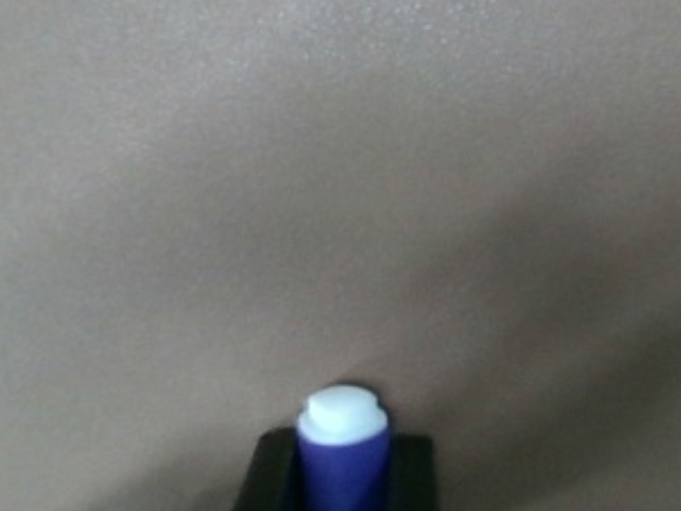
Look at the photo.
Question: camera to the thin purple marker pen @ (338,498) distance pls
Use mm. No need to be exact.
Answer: About 148 mm from the camera.

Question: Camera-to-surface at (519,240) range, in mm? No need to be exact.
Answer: Looks like 146 mm.

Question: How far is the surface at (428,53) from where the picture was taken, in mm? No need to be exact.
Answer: Estimated at 142 mm.

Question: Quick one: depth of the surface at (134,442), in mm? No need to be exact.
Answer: Looks like 160 mm.

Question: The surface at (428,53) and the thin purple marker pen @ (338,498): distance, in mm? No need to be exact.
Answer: About 74 mm apart.

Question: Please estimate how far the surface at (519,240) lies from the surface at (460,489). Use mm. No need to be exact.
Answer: Just about 45 mm.

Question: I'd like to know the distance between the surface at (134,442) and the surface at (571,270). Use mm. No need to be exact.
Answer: 81 mm or so.

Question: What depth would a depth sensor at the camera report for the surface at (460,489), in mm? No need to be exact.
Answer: It's 155 mm away.

